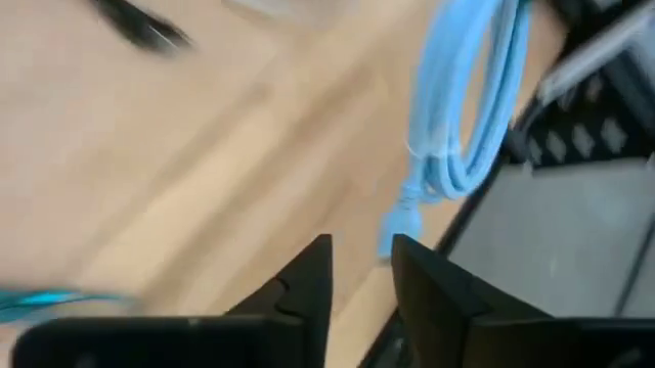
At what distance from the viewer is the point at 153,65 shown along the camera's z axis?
9.92 inches

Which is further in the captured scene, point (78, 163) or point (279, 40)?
point (279, 40)

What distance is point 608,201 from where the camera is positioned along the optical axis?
1.817 m

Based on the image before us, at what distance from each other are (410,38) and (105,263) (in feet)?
1.120

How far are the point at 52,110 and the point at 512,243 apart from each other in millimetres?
1669

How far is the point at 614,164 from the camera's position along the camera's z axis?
1.705 ft

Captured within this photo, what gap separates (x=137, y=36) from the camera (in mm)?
247

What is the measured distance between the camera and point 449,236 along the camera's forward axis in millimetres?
341

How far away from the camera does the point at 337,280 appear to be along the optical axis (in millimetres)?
292

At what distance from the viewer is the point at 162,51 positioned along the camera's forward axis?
0.255 m

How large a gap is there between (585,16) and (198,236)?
0.543 meters

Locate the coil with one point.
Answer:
(465, 123)

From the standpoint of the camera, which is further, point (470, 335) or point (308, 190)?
point (308, 190)

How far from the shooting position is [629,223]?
1.872 meters

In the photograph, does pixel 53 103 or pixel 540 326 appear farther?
pixel 53 103

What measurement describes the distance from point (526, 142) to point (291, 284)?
41.2cm

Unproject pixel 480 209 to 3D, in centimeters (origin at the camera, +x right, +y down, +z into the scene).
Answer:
(16.4, 2.4, 36.1)

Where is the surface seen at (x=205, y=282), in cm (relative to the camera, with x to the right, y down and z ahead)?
(-9.5, 7.3, 25.2)
